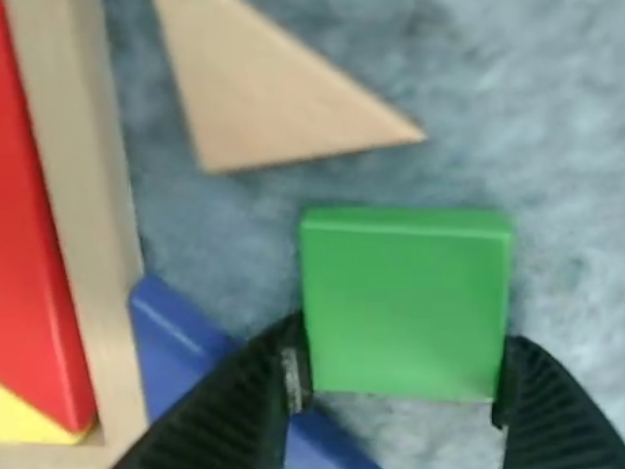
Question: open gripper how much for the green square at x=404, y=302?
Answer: 3.5 cm

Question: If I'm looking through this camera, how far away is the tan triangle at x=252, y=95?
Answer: 8.9 cm

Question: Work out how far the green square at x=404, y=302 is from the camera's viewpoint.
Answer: 10.3 cm

